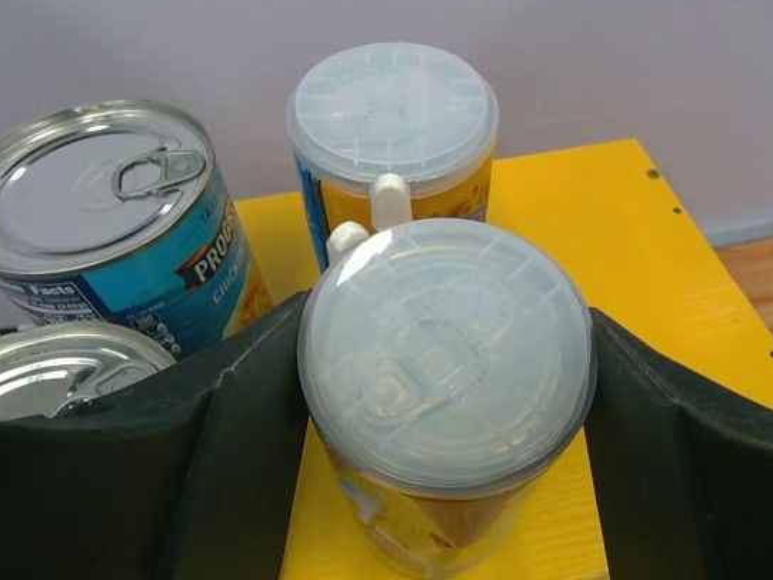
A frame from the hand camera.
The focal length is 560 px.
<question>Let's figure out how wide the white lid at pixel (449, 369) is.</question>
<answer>Approximately 61 mm</answer>
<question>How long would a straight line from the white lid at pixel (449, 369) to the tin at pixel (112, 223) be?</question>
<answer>Approximately 134 mm</answer>
